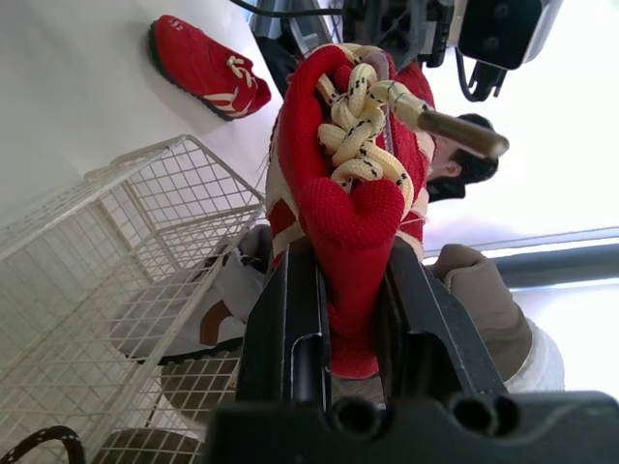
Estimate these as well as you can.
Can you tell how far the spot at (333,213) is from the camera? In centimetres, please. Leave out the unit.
6.7
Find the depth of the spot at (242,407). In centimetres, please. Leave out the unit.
5.2
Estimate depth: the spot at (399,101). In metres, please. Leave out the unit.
0.078
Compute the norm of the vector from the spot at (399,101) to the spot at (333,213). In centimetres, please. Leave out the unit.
3.0
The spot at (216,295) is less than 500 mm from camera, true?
Yes
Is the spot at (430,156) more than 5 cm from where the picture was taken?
Yes
